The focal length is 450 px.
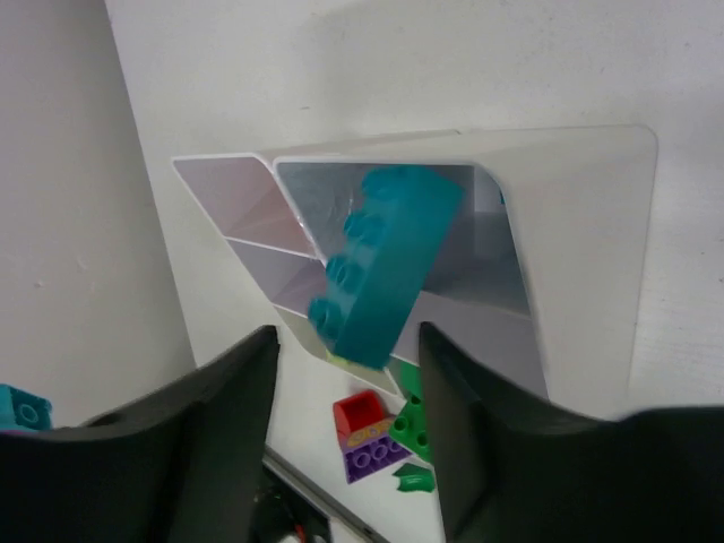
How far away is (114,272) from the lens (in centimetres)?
71.4

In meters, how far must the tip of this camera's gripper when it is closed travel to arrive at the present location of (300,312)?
0.12

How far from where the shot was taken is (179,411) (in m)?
0.08

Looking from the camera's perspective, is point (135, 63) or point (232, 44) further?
point (135, 63)

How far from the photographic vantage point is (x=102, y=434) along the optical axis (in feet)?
0.19

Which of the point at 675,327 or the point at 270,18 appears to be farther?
the point at 270,18

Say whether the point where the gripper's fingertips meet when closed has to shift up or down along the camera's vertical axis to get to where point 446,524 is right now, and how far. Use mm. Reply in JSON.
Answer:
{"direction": "down", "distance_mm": 33}

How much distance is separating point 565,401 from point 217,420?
0.408 feet

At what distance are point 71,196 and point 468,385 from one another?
743 mm

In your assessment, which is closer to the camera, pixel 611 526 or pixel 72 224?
pixel 611 526

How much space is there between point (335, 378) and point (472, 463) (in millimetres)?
376

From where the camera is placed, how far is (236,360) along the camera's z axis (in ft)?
0.35

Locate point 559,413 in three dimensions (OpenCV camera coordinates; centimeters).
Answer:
(3.2, 2.3, 7.3)

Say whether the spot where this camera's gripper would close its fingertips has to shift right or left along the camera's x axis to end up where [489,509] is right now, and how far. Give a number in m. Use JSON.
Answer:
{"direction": "right", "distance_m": 0.023}

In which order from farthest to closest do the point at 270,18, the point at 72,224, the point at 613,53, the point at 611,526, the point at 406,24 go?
the point at 72,224
the point at 270,18
the point at 406,24
the point at 613,53
the point at 611,526

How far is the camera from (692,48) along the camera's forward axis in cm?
17.1

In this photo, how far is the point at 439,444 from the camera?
0.10 m

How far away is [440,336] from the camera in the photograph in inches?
4.87

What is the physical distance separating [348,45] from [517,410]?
0.28 m

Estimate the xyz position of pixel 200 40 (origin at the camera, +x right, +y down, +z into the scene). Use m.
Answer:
(-0.159, -0.228, 0.430)

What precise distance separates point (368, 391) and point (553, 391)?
25.7cm

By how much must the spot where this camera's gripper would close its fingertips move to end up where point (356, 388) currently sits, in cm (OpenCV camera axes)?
(-0.2, 8.6, 26.5)

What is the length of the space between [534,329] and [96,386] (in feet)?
2.55

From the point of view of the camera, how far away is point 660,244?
199 millimetres

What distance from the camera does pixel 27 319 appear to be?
63.9 centimetres

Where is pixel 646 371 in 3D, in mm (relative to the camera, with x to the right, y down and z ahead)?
(140, 48, 220)

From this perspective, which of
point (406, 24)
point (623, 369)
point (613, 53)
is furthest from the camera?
point (406, 24)
